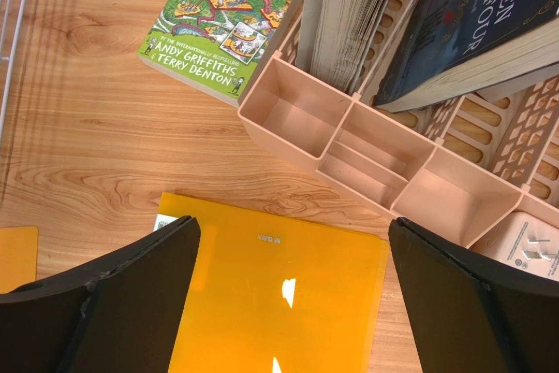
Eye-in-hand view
Which side of the white charger do I nudge, left or right, so it ends up farther from the middle of the image? Answer: Left
To fix the centring error on the white charger, should the camera be rotated left or right? Answer: Right
